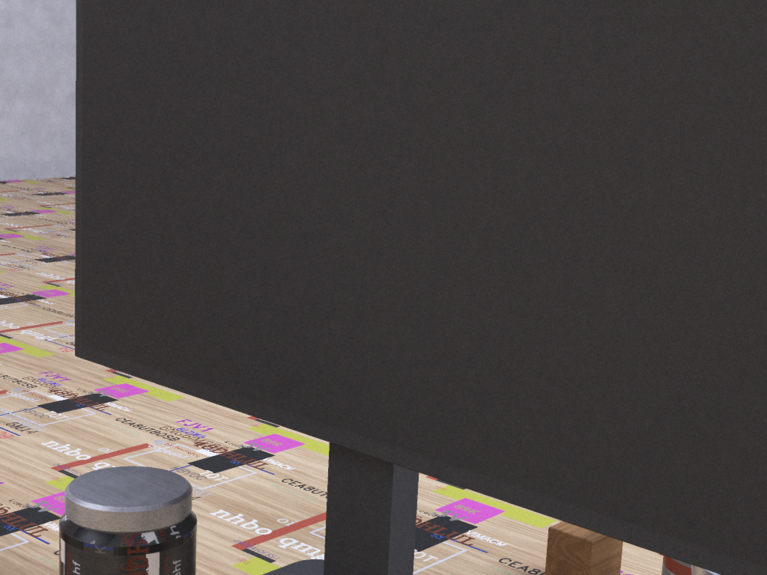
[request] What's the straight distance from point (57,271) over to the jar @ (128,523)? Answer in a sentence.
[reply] The straight-line distance between point (57,271) and the jar @ (128,523) is 1.428 metres.
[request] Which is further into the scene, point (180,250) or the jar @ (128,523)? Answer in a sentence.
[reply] Between point (180,250) and the jar @ (128,523), the object deeper in the scene is point (180,250).
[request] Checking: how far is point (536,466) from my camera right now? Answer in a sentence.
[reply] Point (536,466) lies at roughly 0.692 metres from the camera.
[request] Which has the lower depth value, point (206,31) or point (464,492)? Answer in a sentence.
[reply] Comparing point (206,31) with point (464,492), the nearer to the camera is point (206,31).
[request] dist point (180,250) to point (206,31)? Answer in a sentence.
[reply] Point (206,31) lies at a distance from point (180,250) of about 0.151 metres.
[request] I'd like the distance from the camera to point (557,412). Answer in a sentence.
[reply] The camera depth at point (557,412) is 0.679 metres.
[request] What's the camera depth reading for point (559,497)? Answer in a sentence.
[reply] The distance from the camera to point (559,497) comes out to 0.684 metres.
